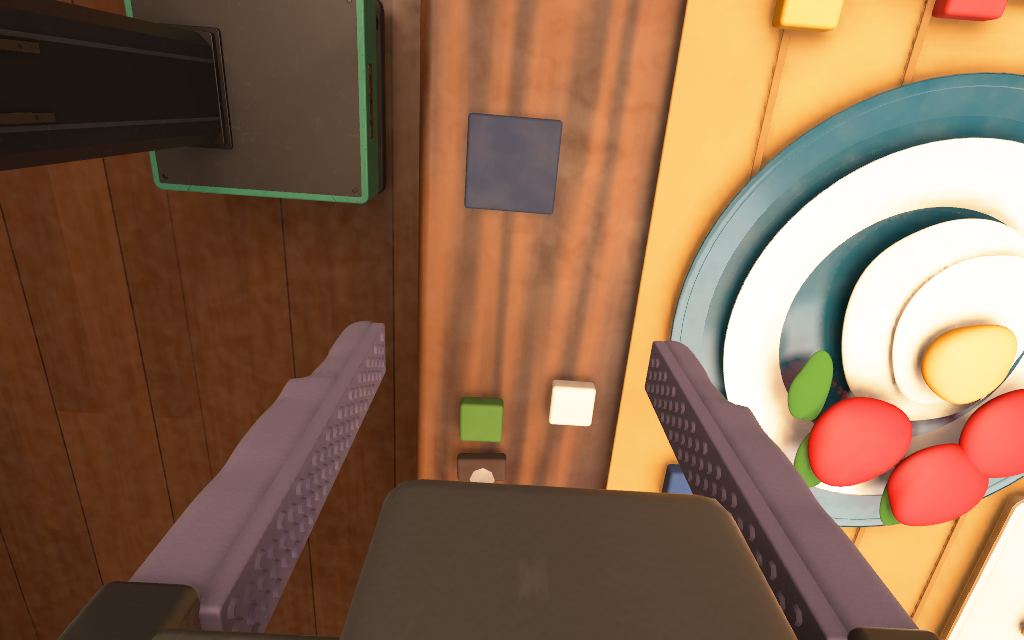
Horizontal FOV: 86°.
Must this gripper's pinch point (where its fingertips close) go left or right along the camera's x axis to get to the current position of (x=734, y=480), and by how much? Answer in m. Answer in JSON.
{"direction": "right", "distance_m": 0.041}

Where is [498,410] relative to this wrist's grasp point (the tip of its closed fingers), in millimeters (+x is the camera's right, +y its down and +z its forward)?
(-19, 102, 516)

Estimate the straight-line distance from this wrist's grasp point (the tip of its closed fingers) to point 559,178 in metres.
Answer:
0.469

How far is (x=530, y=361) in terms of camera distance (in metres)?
0.686

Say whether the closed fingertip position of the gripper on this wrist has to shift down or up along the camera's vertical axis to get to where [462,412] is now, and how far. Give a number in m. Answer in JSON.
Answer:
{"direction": "down", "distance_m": 0.105}

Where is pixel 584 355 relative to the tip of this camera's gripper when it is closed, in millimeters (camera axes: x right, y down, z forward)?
(89, 33, 515)

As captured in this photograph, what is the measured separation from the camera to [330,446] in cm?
11.5

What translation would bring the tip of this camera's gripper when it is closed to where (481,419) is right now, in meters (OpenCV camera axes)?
(-0.040, 0.114, 0.521)

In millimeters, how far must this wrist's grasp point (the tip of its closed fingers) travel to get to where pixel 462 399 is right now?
538

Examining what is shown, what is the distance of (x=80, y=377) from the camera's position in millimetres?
1546

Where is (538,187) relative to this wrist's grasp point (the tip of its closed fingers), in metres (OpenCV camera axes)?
(0.027, -0.156, 0.431)

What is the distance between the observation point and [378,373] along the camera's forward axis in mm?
156

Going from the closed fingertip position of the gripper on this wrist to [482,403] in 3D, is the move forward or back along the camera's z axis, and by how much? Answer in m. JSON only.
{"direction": "forward", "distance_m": 0.519}

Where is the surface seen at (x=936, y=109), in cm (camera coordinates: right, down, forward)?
(42.6, -21.1, 54.8)

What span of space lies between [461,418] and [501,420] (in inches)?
1.99

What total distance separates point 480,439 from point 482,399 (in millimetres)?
52

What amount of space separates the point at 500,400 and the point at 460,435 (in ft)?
0.225

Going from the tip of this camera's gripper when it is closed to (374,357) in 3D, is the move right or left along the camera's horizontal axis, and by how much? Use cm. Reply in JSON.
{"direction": "left", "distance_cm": 4.0}

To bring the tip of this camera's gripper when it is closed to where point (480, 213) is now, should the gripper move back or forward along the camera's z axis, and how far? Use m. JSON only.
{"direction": "forward", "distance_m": 0.449}

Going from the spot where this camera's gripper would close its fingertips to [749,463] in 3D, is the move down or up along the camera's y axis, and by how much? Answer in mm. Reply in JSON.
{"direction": "down", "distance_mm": 17}
